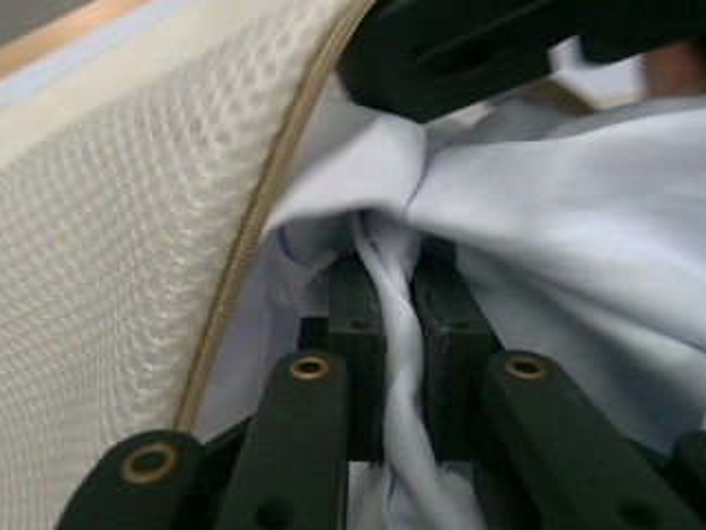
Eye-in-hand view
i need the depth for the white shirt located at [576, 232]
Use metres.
approx. 0.084 metres

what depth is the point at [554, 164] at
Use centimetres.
approx. 8.7 centimetres

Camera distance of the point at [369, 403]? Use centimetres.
approx. 7.6 centimetres

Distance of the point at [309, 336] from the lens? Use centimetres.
approx. 8.7 centimetres

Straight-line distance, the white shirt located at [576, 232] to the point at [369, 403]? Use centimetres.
approx. 4.6 centimetres

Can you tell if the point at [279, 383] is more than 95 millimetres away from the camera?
no

